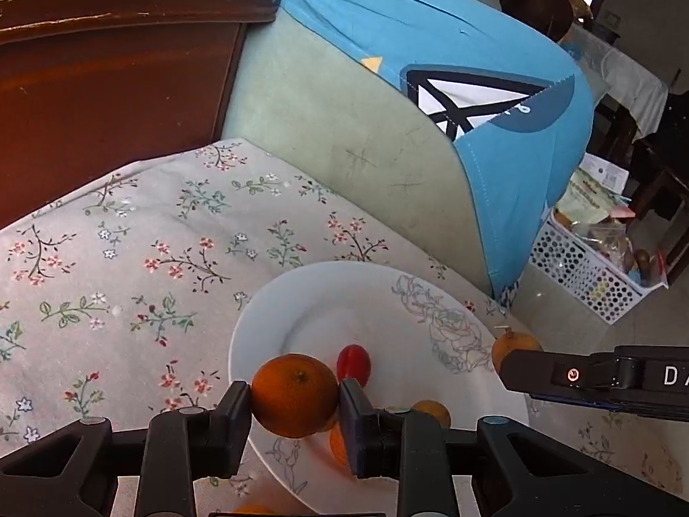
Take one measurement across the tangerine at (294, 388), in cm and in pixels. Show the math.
Actual span ≈ 2.8 cm
Endpoints: (294, 354), (294, 438)
Span in pixels = 438 - 354 = 84 px
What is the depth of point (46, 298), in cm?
25.7
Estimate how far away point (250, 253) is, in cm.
33.9
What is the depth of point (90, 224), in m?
0.31
